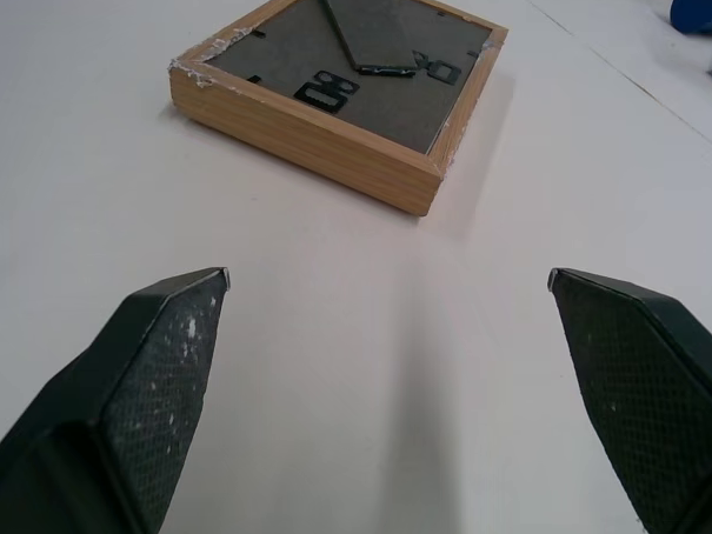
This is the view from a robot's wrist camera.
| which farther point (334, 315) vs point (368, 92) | point (368, 92) |
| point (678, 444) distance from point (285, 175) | 152 millimetres |
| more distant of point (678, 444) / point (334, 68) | point (334, 68) |
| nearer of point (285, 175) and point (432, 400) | point (432, 400) |
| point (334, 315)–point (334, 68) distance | 114 millimetres |
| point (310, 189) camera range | 181 millimetres |
